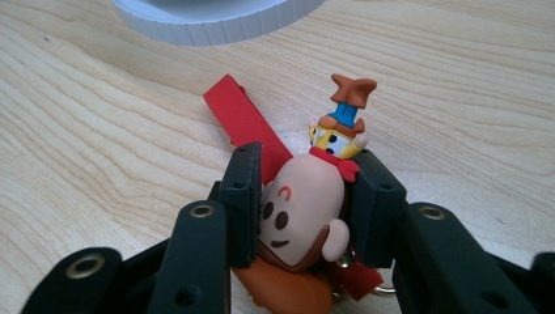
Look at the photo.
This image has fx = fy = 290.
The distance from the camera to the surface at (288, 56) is 155 millimetres.
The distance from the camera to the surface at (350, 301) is 85 millimetres.
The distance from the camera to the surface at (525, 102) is 126 millimetres.
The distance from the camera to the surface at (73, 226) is 124 millimetres.
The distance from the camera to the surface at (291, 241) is 78 millimetres.
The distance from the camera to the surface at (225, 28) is 157 millimetres.
